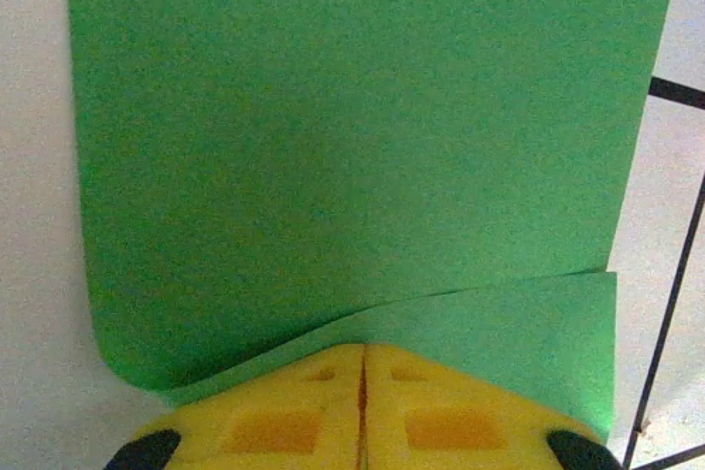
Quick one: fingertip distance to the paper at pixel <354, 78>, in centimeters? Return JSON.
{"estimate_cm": 4.9}
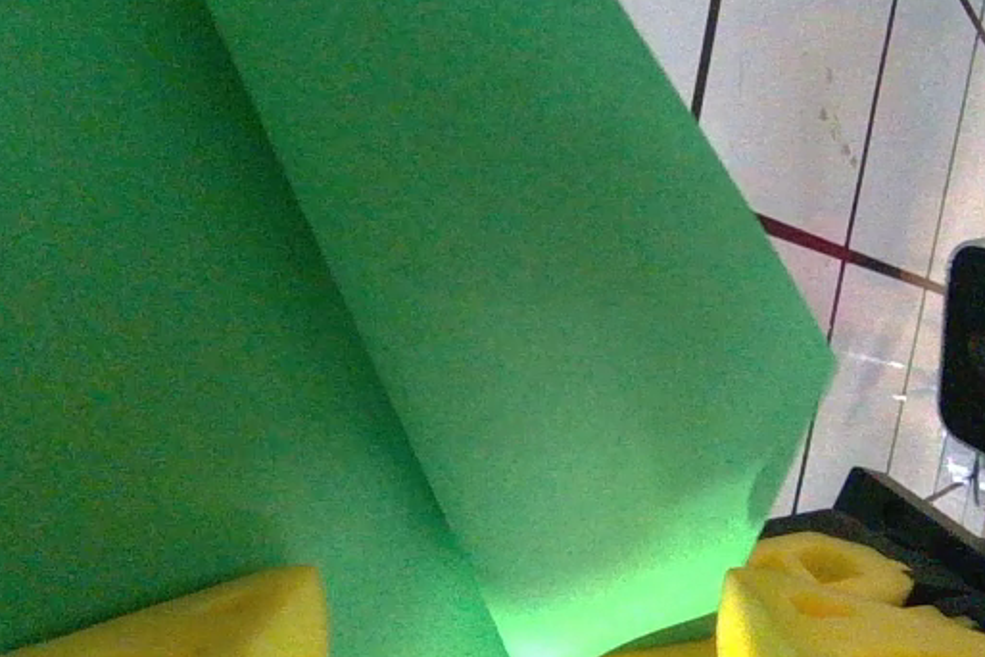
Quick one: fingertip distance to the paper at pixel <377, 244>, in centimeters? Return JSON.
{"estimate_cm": 4.7}
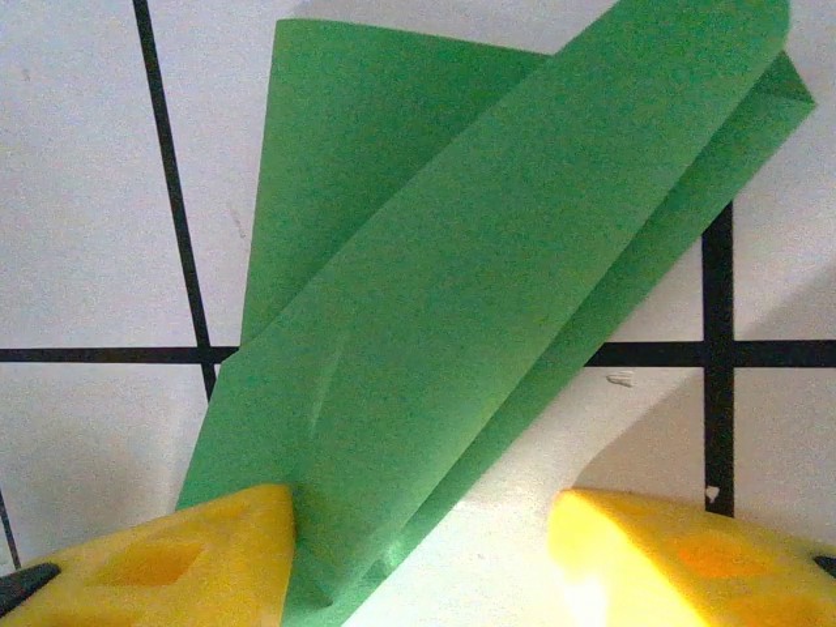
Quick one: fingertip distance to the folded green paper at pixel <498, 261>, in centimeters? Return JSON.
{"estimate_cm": 4.7}
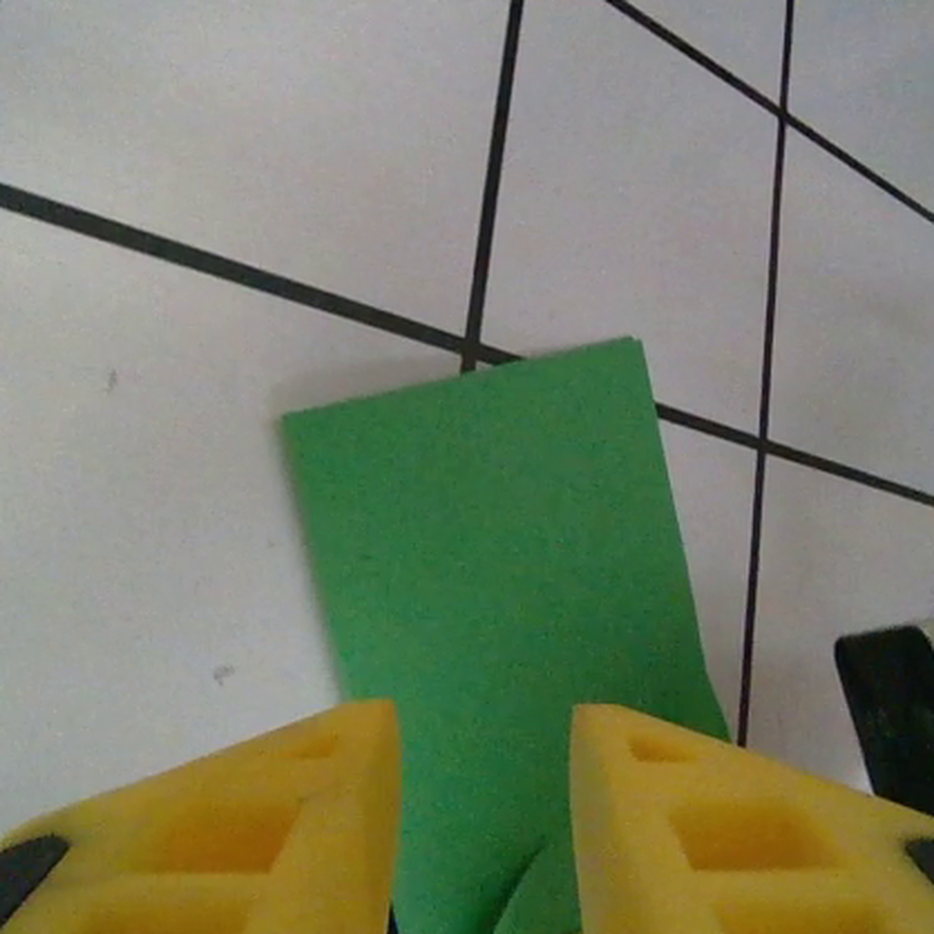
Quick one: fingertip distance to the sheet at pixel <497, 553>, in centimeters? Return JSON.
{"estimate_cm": 9.1}
